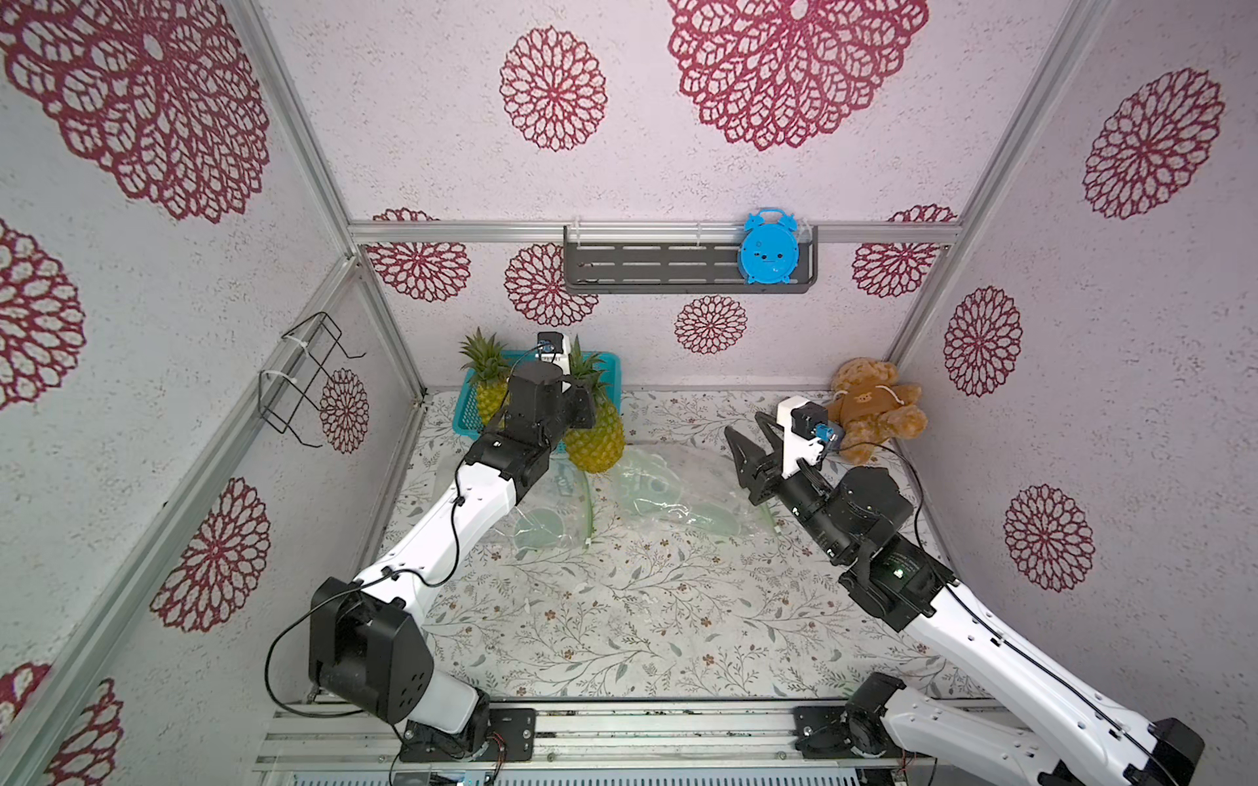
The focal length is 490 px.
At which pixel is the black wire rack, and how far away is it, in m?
(277, 393), 0.734 m
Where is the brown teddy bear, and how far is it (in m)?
(876, 409), 1.075 m
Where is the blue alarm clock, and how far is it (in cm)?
(770, 249), 90.2 cm
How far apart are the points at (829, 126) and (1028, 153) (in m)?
0.337
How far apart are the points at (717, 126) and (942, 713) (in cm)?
91.8
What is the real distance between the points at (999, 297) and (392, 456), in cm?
130.5
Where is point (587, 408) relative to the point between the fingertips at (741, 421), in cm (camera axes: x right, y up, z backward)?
-21.0, 2.1, -6.3
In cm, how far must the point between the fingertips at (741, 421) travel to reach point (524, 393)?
28.5
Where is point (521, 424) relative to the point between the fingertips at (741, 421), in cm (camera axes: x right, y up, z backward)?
-28.2, -0.5, 4.9
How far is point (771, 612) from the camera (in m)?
0.885
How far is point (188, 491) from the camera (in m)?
0.604
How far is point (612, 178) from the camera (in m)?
0.885
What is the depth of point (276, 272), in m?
0.782
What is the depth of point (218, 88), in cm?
66.9
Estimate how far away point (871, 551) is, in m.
0.497
